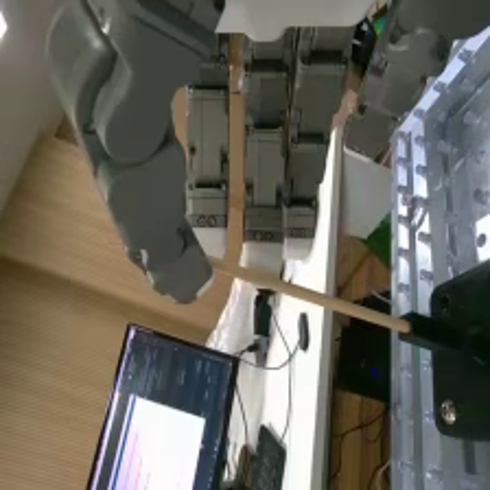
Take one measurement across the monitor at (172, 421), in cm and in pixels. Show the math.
True size ≈ 31.4 cm
Edges: (111, 406), (225, 435)
Size in pixels = √((225 - 111)² + (435 - 406)²) = 118 px
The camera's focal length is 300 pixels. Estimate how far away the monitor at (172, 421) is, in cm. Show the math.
Distance from the camera = focal length × true size / size in pixels = 300 × 31.4 / 118 = 79.8 cm
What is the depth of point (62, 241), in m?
2.485
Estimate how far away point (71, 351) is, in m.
2.340
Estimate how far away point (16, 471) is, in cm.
211.9
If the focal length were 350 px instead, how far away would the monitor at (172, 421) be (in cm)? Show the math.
Distance from the camera = focal length × true size / size in pixels = 350 × 31.4 / 118 = 93.1 cm
